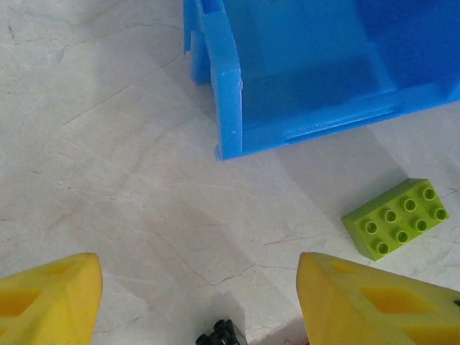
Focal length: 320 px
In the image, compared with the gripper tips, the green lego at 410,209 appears higher.
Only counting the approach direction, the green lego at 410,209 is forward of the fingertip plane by 115 mm.
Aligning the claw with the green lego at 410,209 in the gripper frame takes 150 mm to the right and 65 mm down.
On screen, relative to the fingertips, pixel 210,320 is lower.
